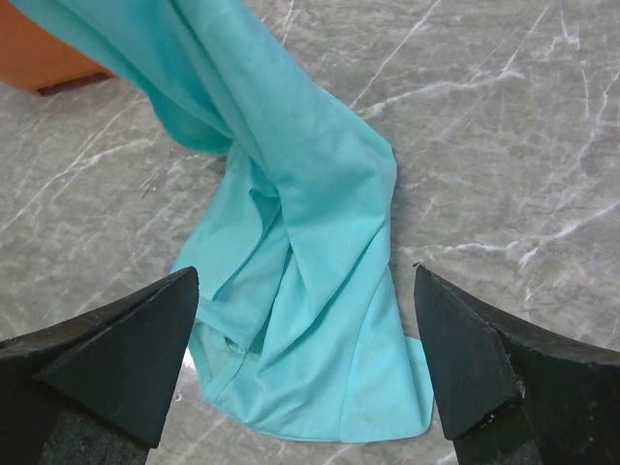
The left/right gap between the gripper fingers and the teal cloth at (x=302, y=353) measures 0.8 cm to the left.
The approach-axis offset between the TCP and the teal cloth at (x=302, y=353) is 4.9 cm.
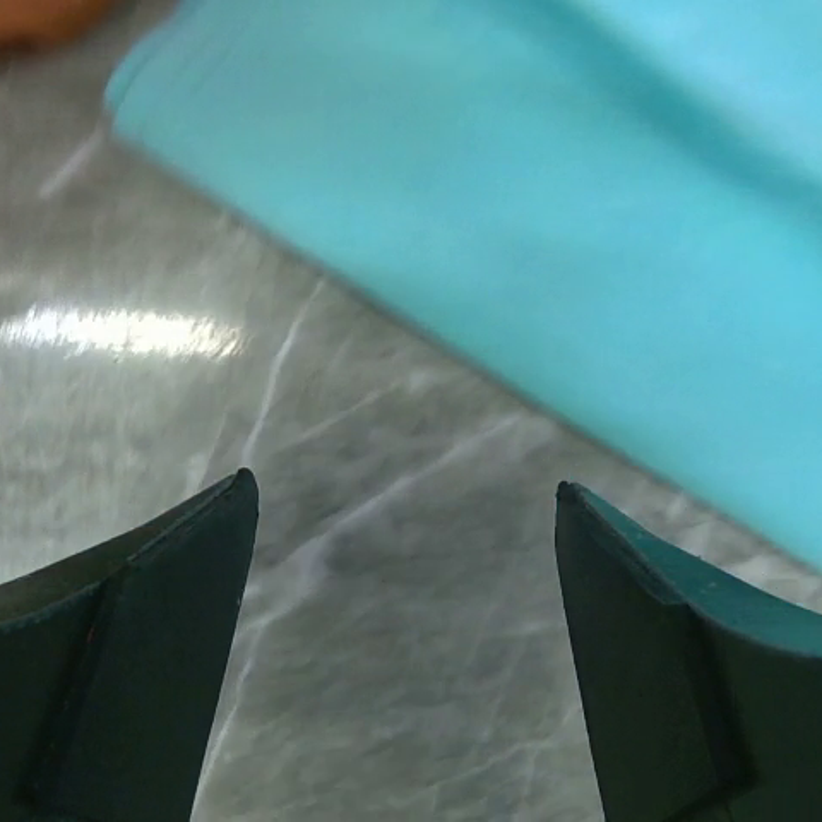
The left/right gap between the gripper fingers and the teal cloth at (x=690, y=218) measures 9.5 cm to the right.
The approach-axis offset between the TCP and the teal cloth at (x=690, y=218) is 12.1 cm.
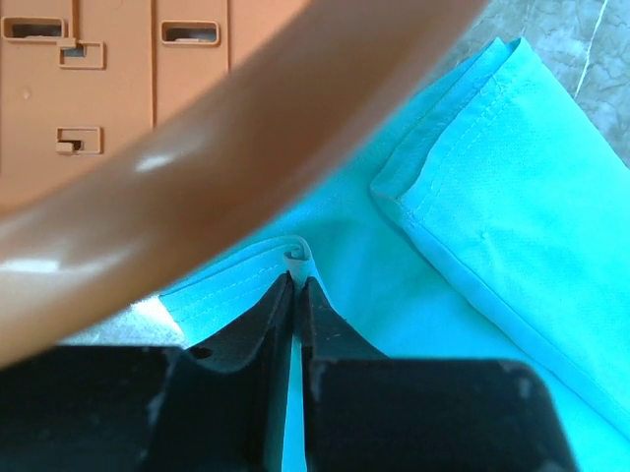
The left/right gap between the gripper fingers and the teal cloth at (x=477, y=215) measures 8.9 cm to the right.
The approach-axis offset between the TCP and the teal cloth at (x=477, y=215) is 5.3 cm.
